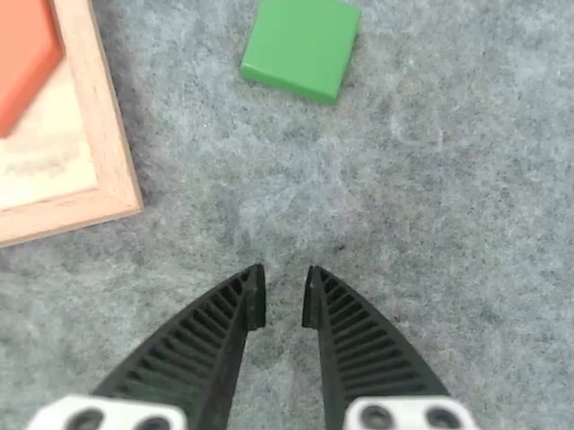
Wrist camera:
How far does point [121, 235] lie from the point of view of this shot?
Looks like 13.8 centimetres.
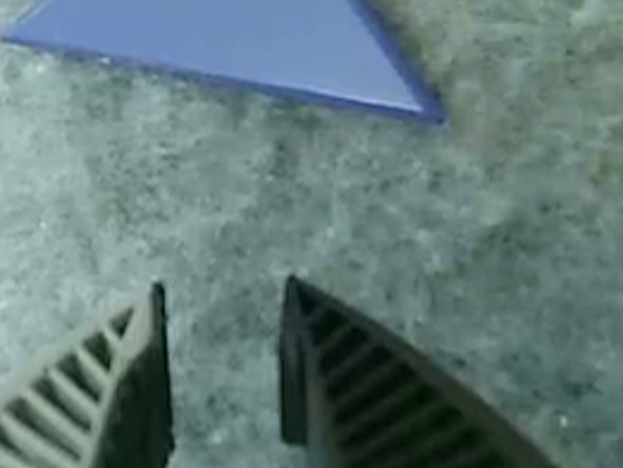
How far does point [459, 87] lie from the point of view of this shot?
Looks like 15.7 centimetres.
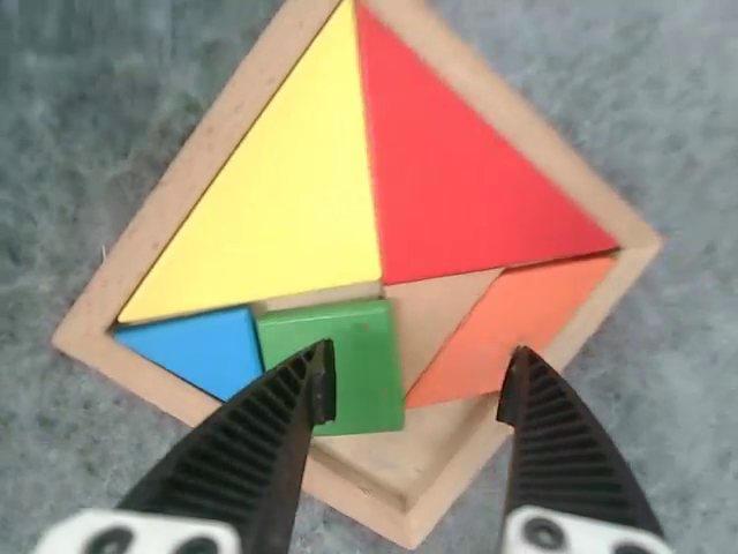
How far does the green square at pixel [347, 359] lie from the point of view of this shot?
Looks like 14.2 centimetres.
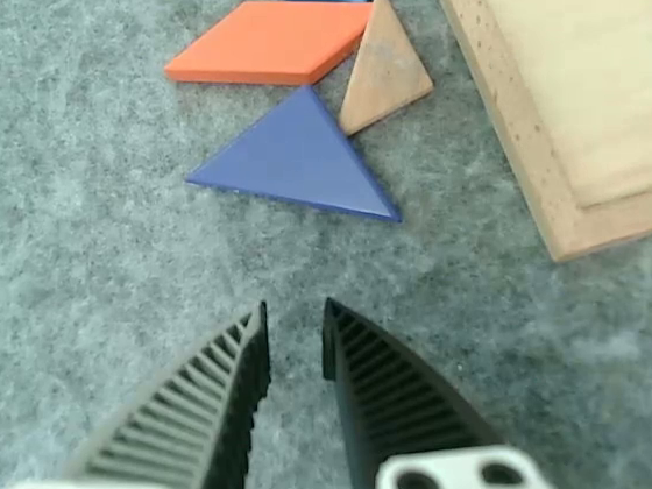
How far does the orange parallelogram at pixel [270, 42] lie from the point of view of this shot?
Looks like 16.8 centimetres.
